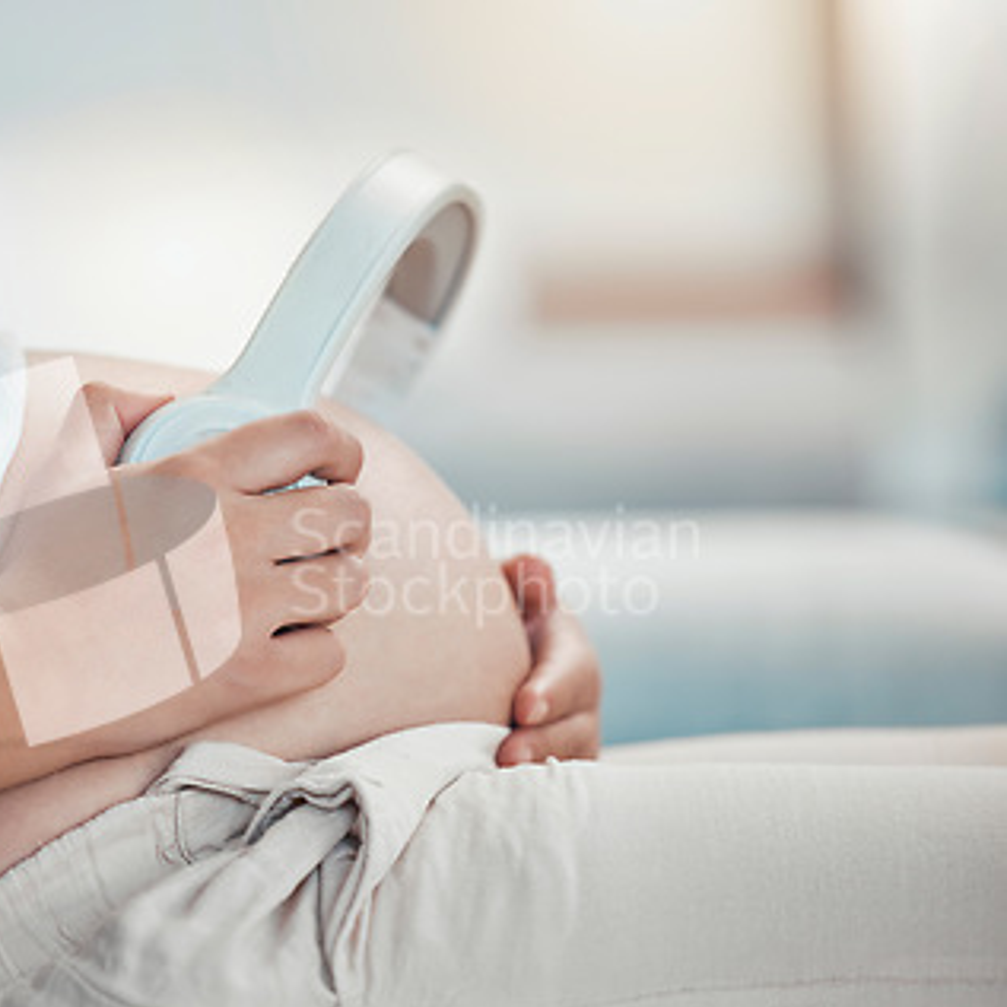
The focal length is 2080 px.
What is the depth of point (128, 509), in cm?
83.2
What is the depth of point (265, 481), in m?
0.835
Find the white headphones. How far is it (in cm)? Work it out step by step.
Pixel: (341, 306)
Edge pixels: (128, 462), (468, 189)
Span in pixels = sqrt((468 - 128)^2 + (462 - 189)^2) = 436 px
Real span: about 18.0 cm
Depth = focal length * real span / span in pixels = 2080 * 18.0 / 436 = 85.9 cm
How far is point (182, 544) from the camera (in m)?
0.827
